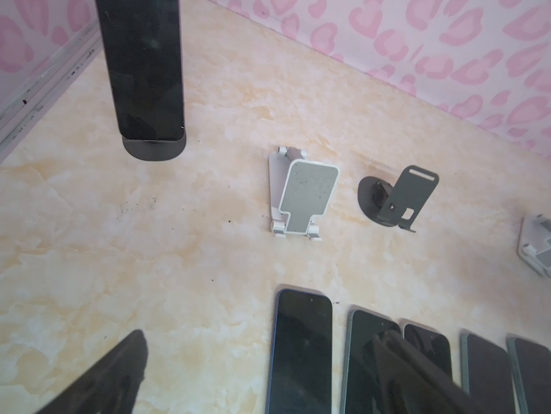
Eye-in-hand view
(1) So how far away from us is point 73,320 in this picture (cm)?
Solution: 22.0cm
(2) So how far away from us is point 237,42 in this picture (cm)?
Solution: 45.8cm
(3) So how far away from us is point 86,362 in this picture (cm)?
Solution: 21.1cm
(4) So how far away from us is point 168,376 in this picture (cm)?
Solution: 22.8cm
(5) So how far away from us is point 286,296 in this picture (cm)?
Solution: 28.9cm
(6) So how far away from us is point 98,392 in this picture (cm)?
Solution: 6.2cm
